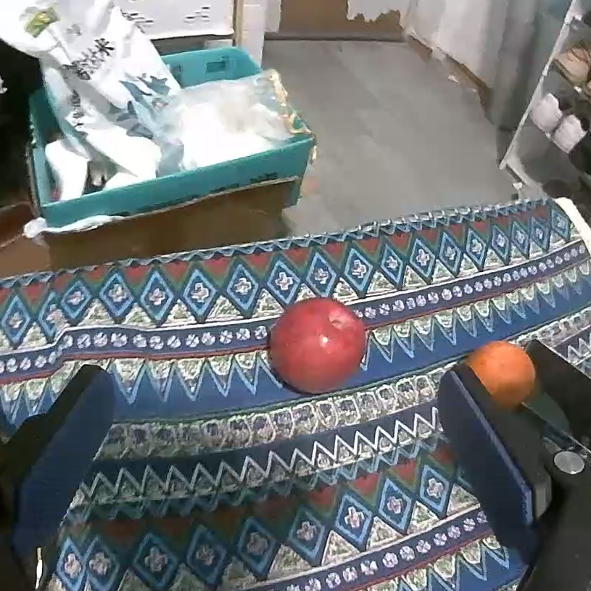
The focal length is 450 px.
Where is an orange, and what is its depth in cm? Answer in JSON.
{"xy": [500, 364], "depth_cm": 31.9}
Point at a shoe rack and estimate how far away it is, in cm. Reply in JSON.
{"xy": [532, 157], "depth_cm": 111.7}
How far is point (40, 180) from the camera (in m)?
0.463
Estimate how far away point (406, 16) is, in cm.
167.2
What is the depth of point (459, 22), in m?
1.497
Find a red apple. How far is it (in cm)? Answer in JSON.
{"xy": [319, 338], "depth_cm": 30.3}
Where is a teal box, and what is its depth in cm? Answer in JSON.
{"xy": [286, 161], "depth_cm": 56.5}
